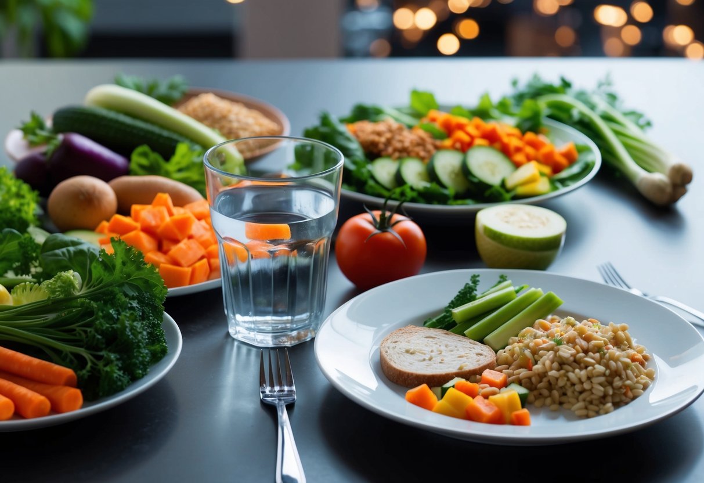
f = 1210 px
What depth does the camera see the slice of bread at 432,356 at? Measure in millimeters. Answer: 841 mm
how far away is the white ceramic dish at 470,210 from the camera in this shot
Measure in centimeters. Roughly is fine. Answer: 105 cm
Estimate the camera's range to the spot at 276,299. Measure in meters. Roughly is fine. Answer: 0.89 m
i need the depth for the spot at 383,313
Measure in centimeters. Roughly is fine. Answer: 90 cm
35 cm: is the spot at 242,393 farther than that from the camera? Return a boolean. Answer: True
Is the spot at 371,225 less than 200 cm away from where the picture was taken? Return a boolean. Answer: True
